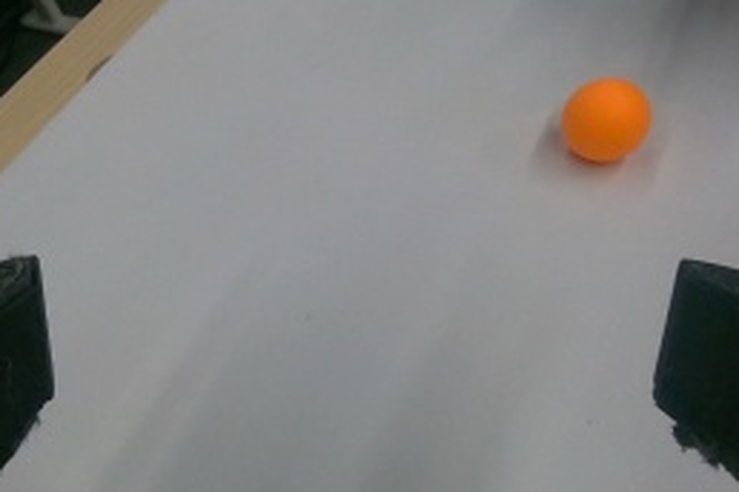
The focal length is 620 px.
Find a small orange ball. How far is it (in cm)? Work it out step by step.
Pixel: (608, 110)
Edge pixels: (607, 78), (607, 161)
Size in the image = 161 - 78 = 83 px
Physical size ~ 4.0 cm
Depth = focal length * physical size / size in the image = 620 * 4.0 / 83 = 29.9 cm
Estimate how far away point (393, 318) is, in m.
0.290
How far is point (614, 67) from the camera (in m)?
0.355
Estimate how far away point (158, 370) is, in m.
0.300
